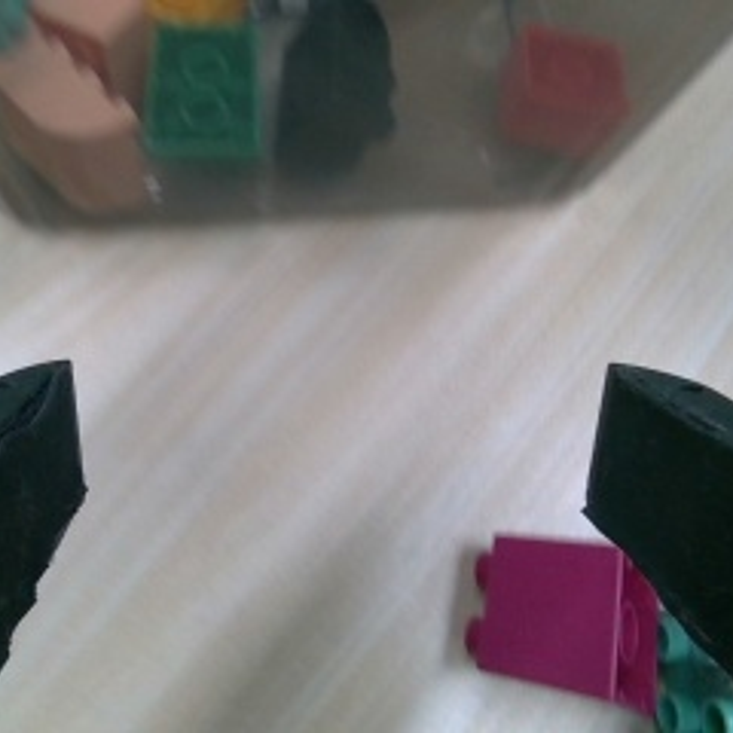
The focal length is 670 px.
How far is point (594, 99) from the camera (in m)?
0.163
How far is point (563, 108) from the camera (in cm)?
16.5
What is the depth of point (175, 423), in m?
0.183
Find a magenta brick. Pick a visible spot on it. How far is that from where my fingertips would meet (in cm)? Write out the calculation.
Where the fingertips would meet: at (333, 411), depth ≈ 11.4 cm
Magenta brick: at (554, 612), depth ≈ 14.5 cm
Forward = object depth - fingertip depth = 14.5 - 11.4 = 3.1 cm
Right of the fingertips ≈ 5.1 cm
Down from the fingertips ≈ 4.6 cm
Straight-line distance = sqrt(forward^2 + right^2 + down^2) = sqrt(3.1^2 + 5.1^2 + 4.6^2) = 7.5 cm
